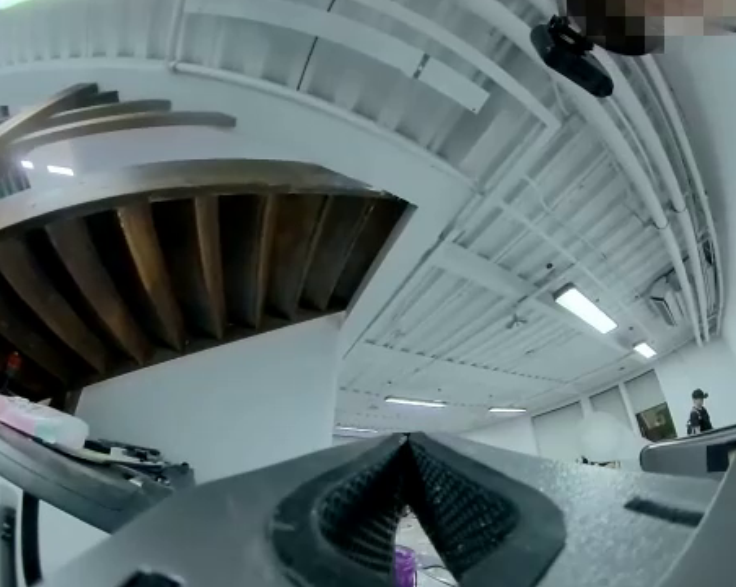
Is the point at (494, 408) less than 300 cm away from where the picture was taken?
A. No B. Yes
A
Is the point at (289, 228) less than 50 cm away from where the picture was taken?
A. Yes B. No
B
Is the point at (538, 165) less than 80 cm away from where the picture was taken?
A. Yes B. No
B
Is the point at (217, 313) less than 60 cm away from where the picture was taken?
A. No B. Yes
A
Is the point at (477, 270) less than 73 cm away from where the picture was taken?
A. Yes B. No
B
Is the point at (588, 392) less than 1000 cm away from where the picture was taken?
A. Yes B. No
A
